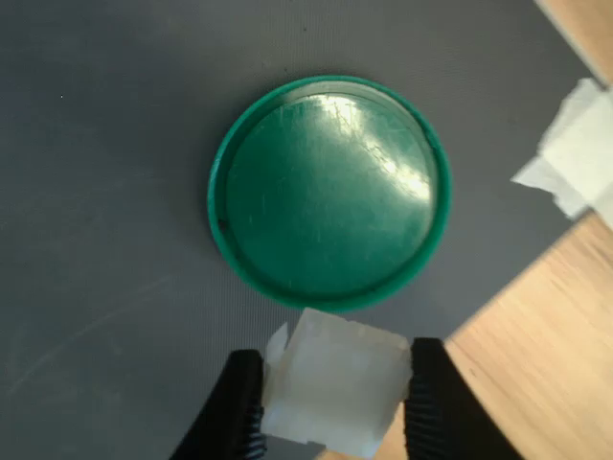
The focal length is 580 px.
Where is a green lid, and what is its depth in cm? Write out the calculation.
Pixel: (329, 200)
Endpoints: (209, 193), (449, 193)
Size in pixels = 449 − 209 = 240 px
Physical size ≈ 8.6 cm
Distance = focal length × physical size ÷ size in pixels = 580 × 8.6 ÷ 240 = 20.8 cm
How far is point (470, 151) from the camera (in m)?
0.213
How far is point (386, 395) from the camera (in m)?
0.119
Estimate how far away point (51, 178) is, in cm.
20.2
